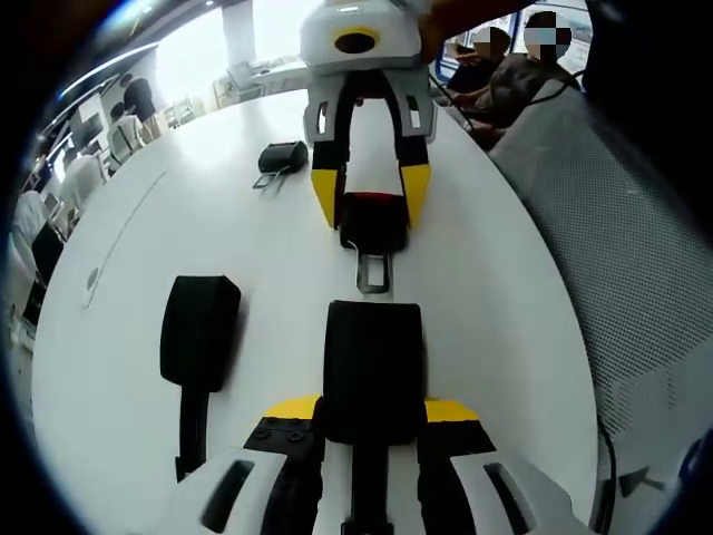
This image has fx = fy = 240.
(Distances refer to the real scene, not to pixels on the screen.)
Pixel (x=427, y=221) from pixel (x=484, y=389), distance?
Around 143 mm, point to point.

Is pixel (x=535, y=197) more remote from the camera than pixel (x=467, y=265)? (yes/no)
yes

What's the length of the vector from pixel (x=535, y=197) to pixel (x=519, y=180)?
My estimate is 38 mm.

